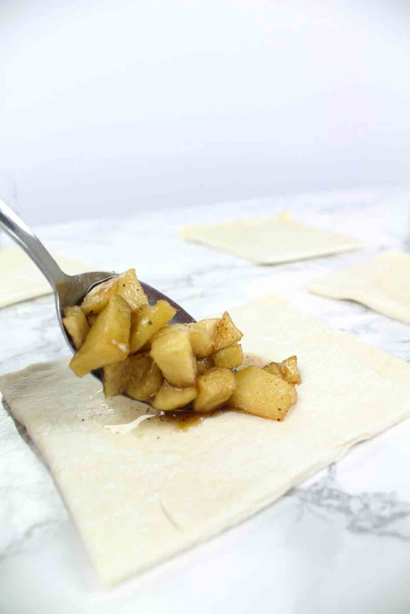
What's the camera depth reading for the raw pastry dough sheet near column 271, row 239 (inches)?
about 28.4 in
